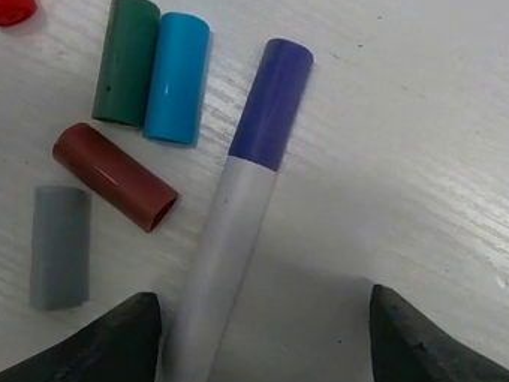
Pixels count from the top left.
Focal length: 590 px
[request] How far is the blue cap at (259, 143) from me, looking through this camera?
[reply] 0.142 m.
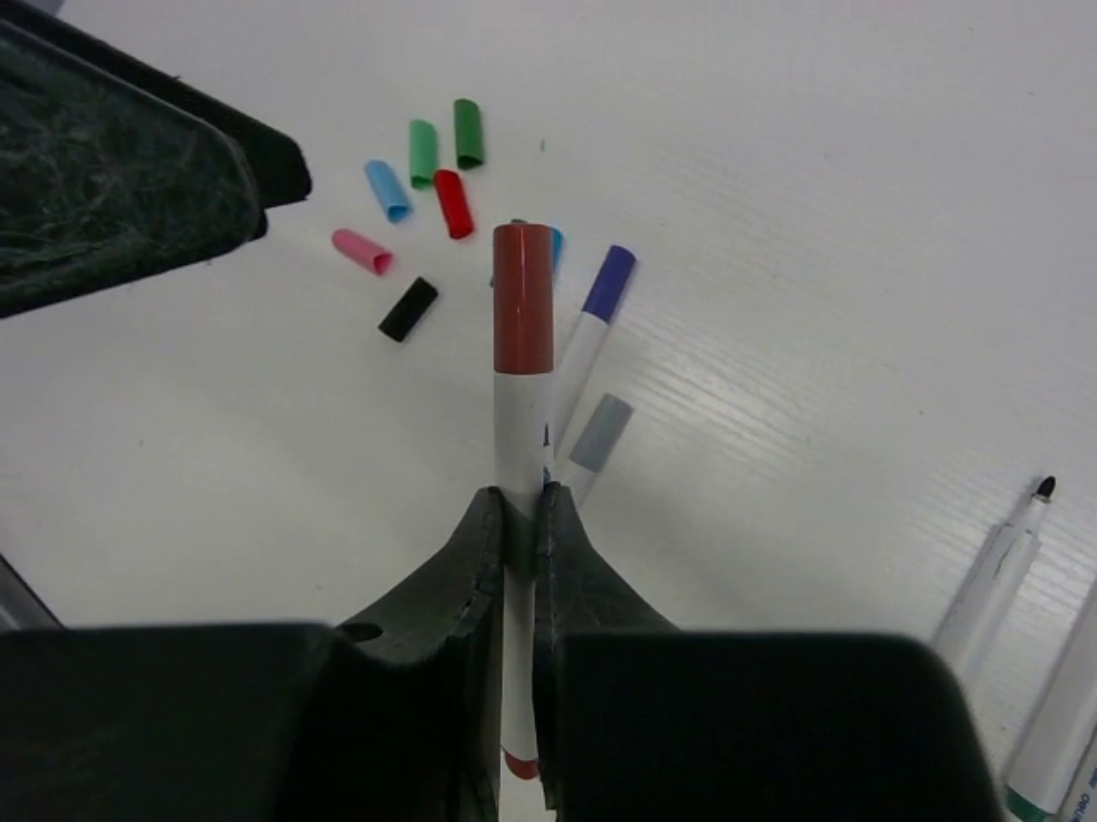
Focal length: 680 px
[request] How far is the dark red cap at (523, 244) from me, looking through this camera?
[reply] 0.132 m.
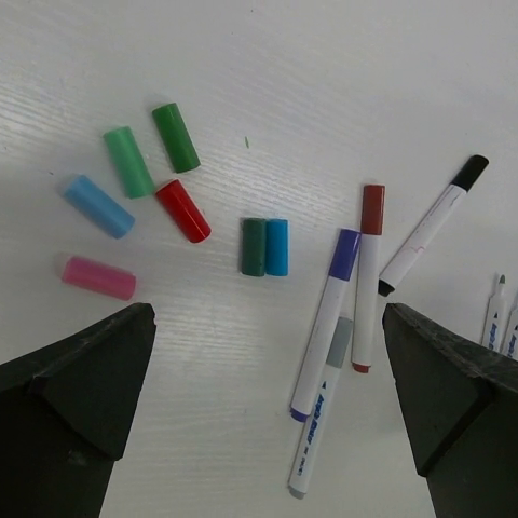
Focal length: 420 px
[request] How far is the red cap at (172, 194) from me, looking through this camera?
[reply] 0.197 m.
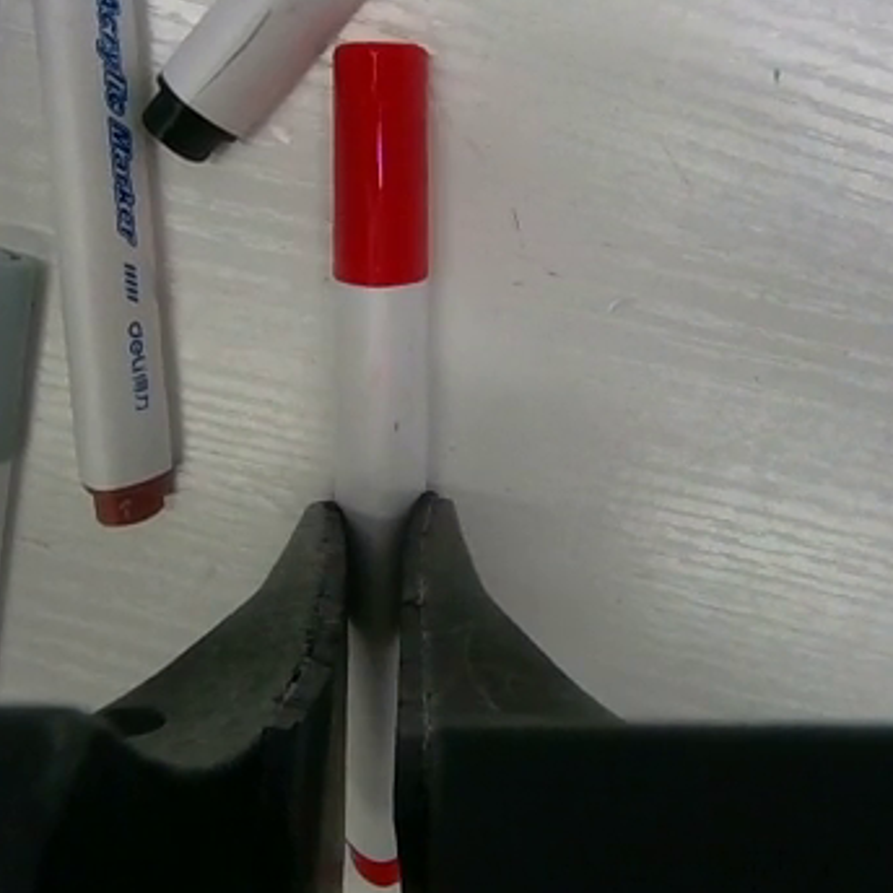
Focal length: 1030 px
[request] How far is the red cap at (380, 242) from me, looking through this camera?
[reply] 0.128 m.
